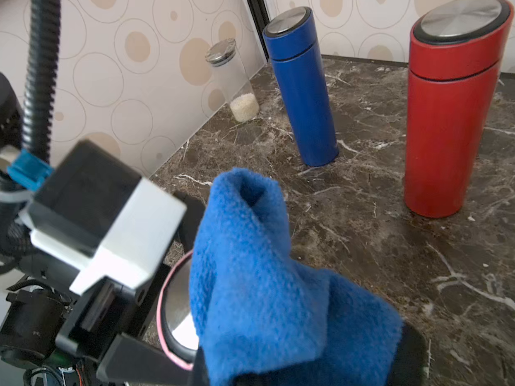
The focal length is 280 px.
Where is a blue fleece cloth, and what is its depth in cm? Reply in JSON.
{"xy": [284, 318], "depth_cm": 6.9}
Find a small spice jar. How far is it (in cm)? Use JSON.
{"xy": [223, 58], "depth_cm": 54.8}
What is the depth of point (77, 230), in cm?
9.2
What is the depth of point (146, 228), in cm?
10.1
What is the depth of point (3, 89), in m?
0.131
